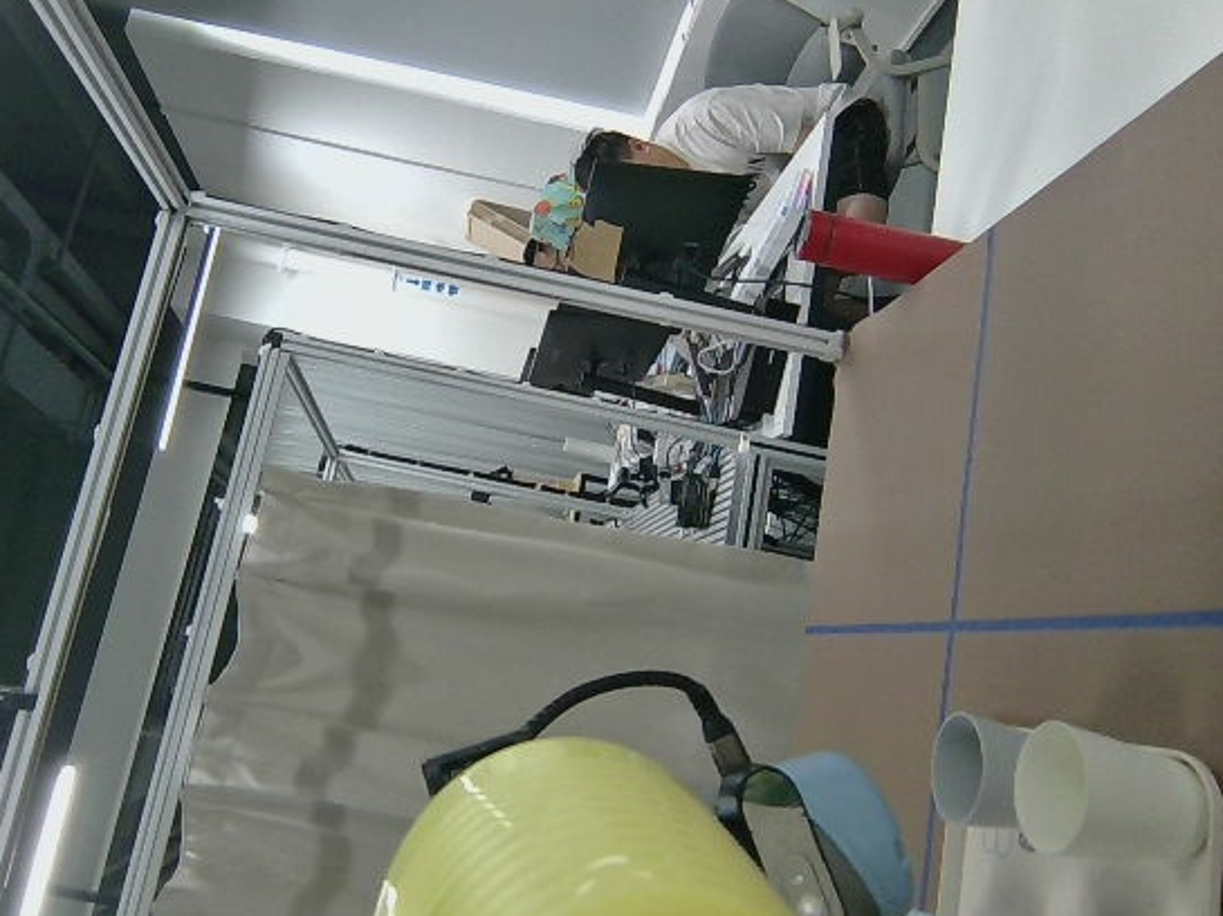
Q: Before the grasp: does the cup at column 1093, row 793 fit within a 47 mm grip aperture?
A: no
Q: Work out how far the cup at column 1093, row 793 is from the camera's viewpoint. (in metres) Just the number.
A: 0.602
